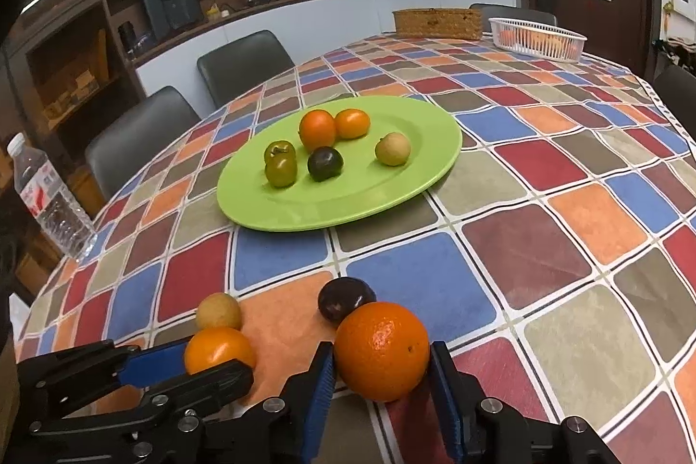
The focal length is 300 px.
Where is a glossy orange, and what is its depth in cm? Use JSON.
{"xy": [381, 342], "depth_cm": 10.5}
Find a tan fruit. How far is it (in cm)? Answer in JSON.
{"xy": [218, 310], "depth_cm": 14.4}
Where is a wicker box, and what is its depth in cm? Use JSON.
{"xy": [413, 23], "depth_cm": 64.7}
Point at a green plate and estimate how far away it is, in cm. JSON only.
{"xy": [367, 186], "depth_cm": 21.4}
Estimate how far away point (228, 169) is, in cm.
24.7
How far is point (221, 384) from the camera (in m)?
0.11
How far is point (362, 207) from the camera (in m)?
0.18
